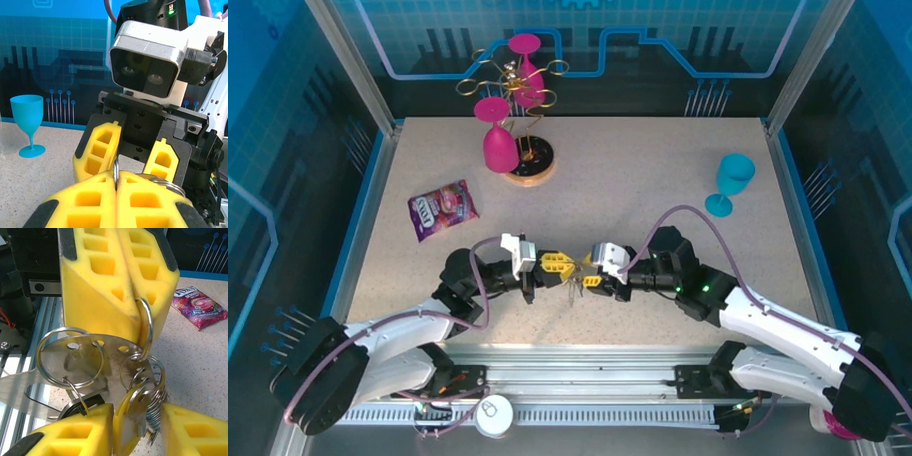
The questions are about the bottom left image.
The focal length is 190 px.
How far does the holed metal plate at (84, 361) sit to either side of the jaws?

Left by 2 centimetres.

